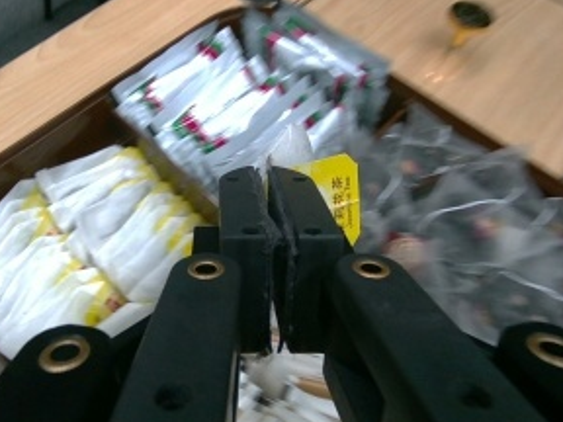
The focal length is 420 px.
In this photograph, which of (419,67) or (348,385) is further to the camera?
(419,67)

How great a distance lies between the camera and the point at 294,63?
0.243 m

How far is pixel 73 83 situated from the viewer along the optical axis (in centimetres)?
31.1

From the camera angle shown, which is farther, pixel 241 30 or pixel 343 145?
pixel 241 30

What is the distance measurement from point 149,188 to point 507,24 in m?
0.338

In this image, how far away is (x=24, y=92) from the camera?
30.1cm

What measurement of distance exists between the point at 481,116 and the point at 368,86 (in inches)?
5.44

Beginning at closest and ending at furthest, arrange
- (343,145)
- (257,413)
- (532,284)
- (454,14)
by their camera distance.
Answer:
1. (257,413)
2. (532,284)
3. (343,145)
4. (454,14)

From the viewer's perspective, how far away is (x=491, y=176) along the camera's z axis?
8.69 inches

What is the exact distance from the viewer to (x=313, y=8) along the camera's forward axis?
0.373 m

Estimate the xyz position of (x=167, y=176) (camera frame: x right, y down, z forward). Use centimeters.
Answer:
(-6.7, -2.0, 24.2)

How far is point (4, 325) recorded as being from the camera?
7.32 inches

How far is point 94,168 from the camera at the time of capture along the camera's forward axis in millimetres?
235

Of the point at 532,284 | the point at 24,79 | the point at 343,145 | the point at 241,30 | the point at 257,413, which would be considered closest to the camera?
the point at 257,413

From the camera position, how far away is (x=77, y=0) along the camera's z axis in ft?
4.442

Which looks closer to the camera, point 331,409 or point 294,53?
point 331,409

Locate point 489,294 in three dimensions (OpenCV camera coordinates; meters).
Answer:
(0.091, 0.037, 0.198)

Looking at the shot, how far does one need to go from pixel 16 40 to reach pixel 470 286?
1519 millimetres

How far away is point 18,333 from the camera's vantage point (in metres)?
0.186

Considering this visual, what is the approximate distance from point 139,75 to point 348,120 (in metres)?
0.122

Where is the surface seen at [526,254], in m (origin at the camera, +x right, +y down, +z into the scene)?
(0.109, 0.020, 0.203)

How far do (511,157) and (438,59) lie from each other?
16.6 cm

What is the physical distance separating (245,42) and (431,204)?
15.0cm
